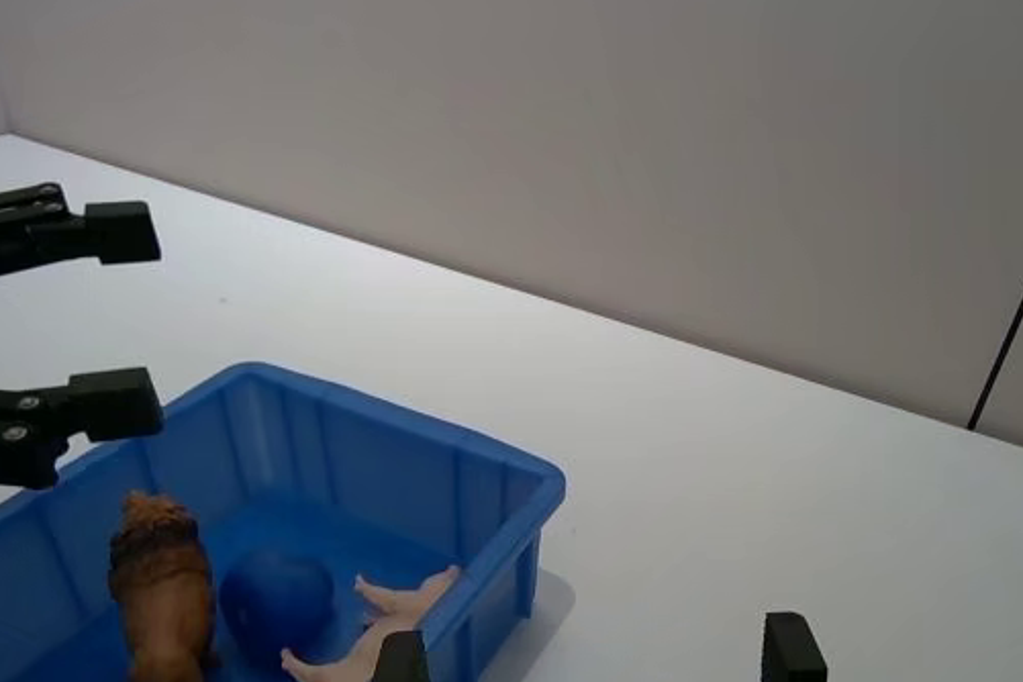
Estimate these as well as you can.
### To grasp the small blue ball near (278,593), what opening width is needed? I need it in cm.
~4.5 centimeters

